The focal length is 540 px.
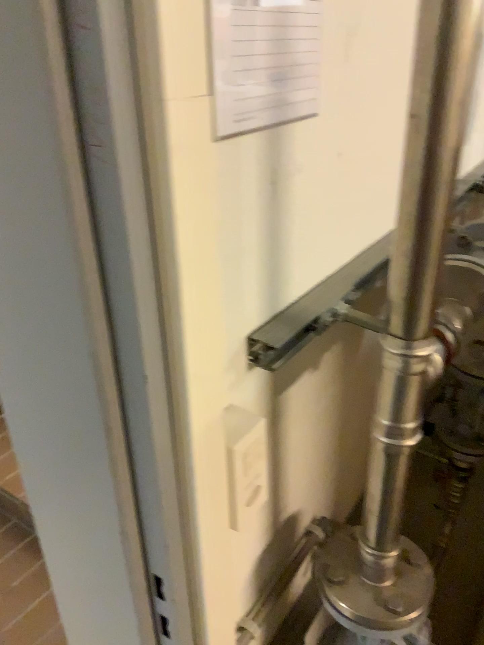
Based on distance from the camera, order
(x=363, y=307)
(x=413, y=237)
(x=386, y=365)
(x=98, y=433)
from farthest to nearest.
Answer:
(x=363, y=307), (x=413, y=237), (x=386, y=365), (x=98, y=433)

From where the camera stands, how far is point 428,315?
2.34ft

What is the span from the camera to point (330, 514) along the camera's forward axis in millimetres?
1206

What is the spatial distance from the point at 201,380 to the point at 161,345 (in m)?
0.06

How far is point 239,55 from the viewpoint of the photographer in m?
0.54

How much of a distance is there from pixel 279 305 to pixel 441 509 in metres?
1.15

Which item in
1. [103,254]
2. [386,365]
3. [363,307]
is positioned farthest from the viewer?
[363,307]

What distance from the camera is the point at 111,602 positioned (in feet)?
2.36

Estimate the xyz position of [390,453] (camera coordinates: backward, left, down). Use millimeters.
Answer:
(-685, -190, 176)

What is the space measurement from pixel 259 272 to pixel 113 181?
0.30 metres

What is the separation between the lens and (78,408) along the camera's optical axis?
1.89 feet

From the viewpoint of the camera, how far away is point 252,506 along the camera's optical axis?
0.71 meters

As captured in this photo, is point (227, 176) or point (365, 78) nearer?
point (227, 176)

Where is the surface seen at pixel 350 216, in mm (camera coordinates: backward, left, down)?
(-891, -181, -163)

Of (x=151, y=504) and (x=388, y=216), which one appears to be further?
(x=388, y=216)

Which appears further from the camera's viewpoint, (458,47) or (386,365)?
(386,365)

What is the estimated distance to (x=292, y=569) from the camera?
1.02m

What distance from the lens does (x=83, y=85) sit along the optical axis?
0.42 m

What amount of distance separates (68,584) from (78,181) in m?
0.62

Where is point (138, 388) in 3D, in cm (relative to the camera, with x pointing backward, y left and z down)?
(-54, 10, 7)

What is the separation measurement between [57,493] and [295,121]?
0.55 m

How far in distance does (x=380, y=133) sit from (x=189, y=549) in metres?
0.69

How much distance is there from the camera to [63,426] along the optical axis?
2.02 feet
